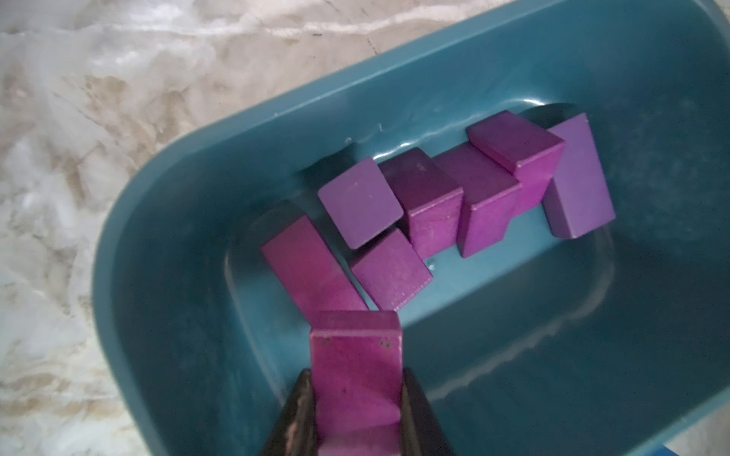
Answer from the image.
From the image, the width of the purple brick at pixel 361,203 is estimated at 0.03 m.
